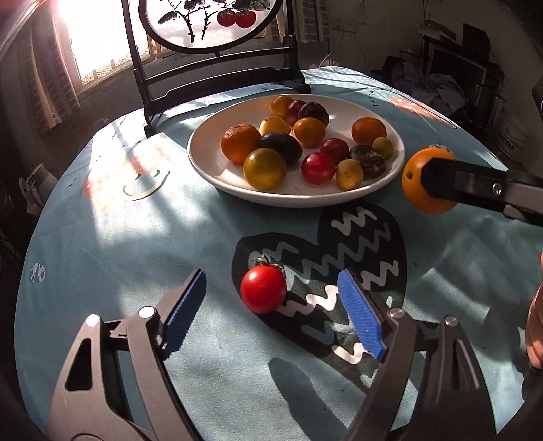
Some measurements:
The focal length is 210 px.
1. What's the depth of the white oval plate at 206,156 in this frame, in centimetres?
23.0 cm
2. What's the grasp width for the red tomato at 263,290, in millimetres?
29 mm
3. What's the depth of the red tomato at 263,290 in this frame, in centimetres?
12.0 cm
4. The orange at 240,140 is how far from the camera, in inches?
8.2 in
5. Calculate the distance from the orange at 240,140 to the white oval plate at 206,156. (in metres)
0.050 m
